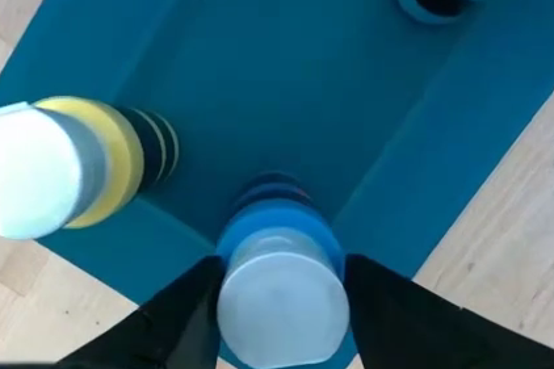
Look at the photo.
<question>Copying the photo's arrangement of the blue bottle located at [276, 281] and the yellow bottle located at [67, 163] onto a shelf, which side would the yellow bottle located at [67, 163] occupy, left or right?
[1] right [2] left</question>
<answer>2</answer>
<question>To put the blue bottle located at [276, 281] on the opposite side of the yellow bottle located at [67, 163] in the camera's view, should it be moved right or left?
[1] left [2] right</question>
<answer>1</answer>
